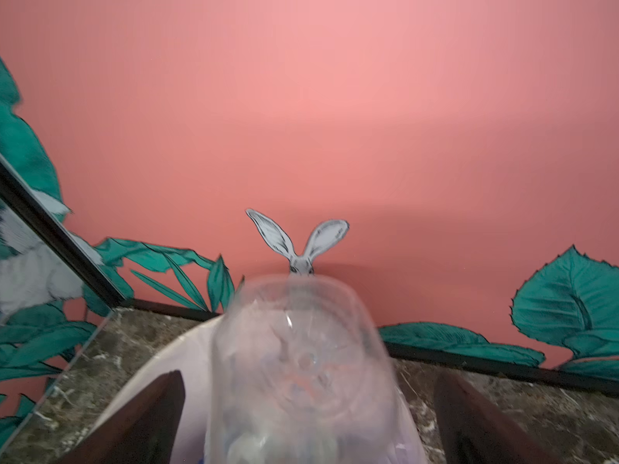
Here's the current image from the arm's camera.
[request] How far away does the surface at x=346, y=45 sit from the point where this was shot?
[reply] Around 26.2 cm.
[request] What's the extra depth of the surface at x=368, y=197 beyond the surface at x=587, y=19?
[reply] The surface at x=368, y=197 sits 14.5 cm further back.
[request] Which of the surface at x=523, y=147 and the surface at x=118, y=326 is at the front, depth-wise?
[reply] It looks like the surface at x=523, y=147 is nearer.
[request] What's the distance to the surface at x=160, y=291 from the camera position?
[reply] The camera is 63.9 cm from the surface at x=160, y=291.
